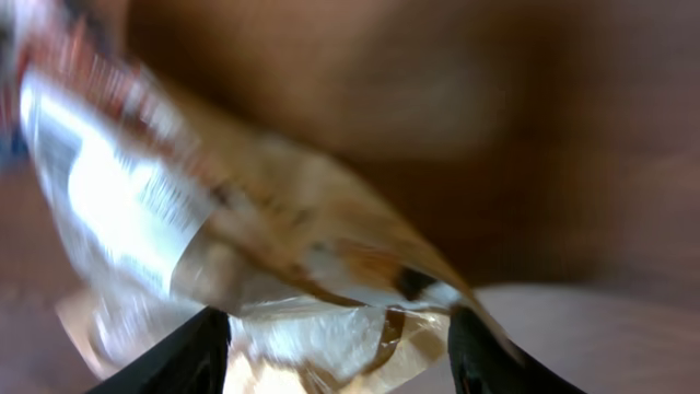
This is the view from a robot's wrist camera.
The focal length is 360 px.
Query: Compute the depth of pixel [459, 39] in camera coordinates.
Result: roughly 3.2 inches
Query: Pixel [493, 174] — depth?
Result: roughly 3.6 inches
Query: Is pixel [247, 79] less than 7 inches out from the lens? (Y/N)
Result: Y
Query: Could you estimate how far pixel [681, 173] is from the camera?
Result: roughly 3.0 inches
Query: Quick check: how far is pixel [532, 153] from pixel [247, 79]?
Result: roughly 3.3 inches
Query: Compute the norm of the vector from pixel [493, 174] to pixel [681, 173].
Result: roughly 1.5 inches
